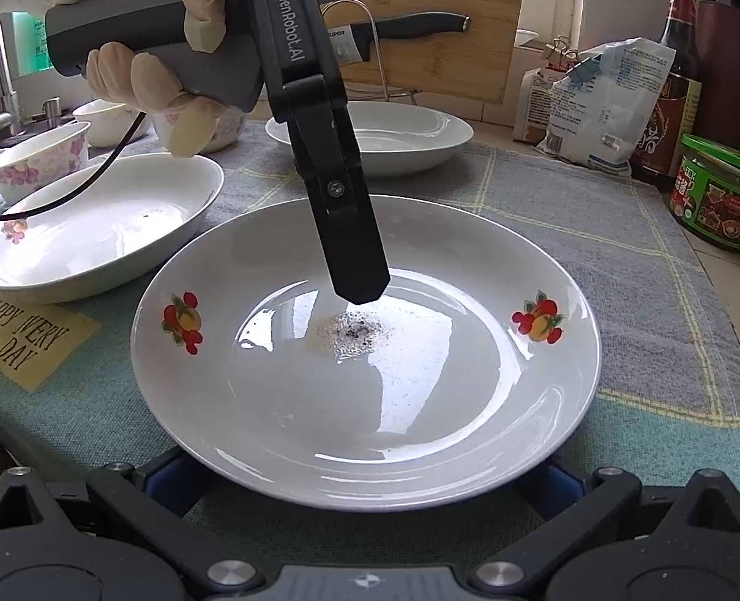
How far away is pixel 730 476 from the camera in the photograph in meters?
0.136

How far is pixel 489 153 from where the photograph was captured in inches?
16.74

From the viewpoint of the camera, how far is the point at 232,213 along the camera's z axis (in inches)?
11.86

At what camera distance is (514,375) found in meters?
0.167

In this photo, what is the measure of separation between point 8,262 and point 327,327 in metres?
0.229

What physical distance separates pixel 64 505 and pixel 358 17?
522 mm

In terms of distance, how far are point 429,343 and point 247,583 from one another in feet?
0.448

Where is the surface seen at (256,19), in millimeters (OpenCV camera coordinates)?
(-34, -86, 117)

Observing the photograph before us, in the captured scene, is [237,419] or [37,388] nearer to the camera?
[237,419]

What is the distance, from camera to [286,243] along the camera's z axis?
0.225 m

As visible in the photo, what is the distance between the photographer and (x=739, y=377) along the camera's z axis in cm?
18.3

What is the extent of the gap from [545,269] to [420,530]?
4.94 inches

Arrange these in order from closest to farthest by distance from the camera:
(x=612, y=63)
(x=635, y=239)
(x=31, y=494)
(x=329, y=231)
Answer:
(x=31, y=494), (x=329, y=231), (x=635, y=239), (x=612, y=63)

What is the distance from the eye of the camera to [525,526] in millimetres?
126

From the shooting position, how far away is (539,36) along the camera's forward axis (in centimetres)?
53.8

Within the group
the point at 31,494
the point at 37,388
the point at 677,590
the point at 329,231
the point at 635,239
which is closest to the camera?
the point at 677,590

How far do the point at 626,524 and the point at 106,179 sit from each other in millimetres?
376

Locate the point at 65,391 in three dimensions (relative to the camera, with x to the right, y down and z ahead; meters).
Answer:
(-0.134, 0.038, 0.165)

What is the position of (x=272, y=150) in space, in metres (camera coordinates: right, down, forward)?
(-0.091, -0.142, 0.409)

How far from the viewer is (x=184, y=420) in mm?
121

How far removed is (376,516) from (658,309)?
204 mm

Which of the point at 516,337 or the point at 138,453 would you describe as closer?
the point at 138,453

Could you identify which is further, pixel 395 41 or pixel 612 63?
pixel 395 41
